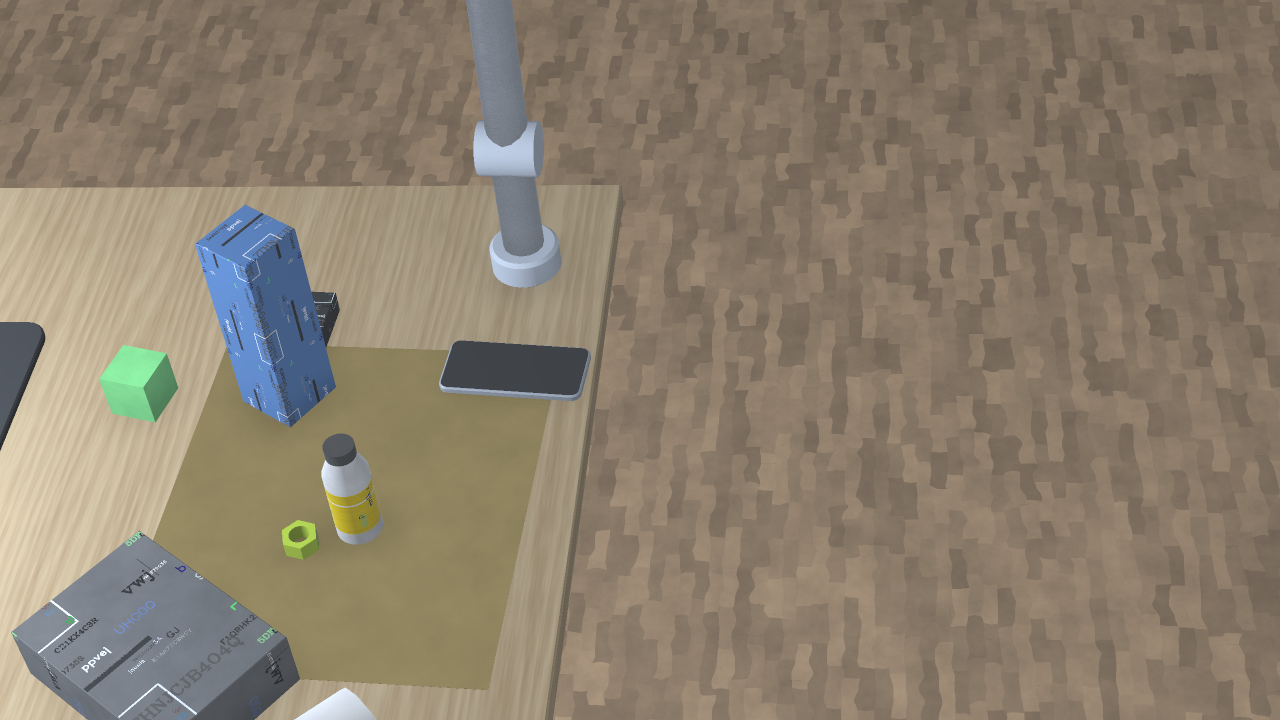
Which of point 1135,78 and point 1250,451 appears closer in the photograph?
point 1250,451

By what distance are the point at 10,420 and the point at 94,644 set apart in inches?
15.26

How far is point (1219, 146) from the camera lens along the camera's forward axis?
3.542 m

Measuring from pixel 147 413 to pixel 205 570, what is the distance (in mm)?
223

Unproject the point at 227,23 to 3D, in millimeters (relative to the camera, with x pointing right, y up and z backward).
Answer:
(-830, 677, -4046)

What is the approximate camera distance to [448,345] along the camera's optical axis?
212.7 cm

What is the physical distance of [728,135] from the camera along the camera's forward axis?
3669 mm

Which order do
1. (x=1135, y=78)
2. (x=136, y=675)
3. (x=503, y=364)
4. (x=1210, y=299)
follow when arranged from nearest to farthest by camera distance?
(x=136, y=675)
(x=503, y=364)
(x=1210, y=299)
(x=1135, y=78)

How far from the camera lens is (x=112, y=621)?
181.2cm

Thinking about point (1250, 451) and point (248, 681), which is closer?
point (248, 681)

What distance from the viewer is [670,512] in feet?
9.958

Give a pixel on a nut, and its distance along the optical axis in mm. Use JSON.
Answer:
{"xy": [297, 533], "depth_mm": 1945}

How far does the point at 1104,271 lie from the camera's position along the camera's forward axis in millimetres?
3337

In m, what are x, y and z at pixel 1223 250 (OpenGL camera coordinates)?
(0.972, 0.182, -3.352)

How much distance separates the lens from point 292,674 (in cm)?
181.6

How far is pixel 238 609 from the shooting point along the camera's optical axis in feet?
5.941

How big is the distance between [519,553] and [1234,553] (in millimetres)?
1385

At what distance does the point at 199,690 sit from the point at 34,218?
2.631 ft

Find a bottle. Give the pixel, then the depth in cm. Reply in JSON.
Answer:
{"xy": [350, 491], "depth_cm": 188.6}
